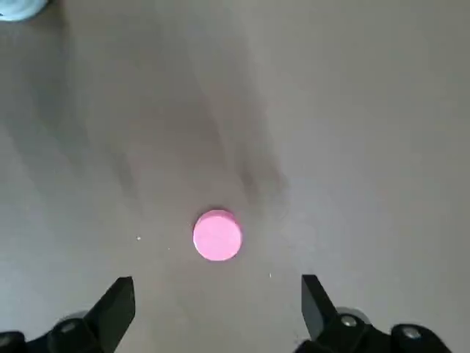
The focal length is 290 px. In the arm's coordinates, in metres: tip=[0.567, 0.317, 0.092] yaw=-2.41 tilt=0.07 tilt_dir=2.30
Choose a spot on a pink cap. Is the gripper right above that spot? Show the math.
Pink cap: at (217, 236)
Going straight down, the gripper lands at: (225, 231)
Offset right in the image ≈ -0.006 m
Offset up in the image ≈ -0.004 m
Image right, in the arm's axes = (cos(yaw), sin(yaw)) = (cos(-2.41), sin(-2.41)) = (-0.744, -0.668)
Image up, in the arm's axes = (-sin(yaw), cos(yaw)) = (0.668, -0.744)
Move = offset right × image right + offset up × image up = -0.006 × (-0.744, -0.668) + (-0.004) × (0.668, -0.744) = (0.002, 0.007) m
New position = tip + move = (0.567, 0.317) + (0.002, 0.007) = (0.569, 0.324) m
Distance to move = √(0.002² + 0.007²) = 0.007 m
Lined up (within 0.02 m)? 0.007 < 0.02, so yes
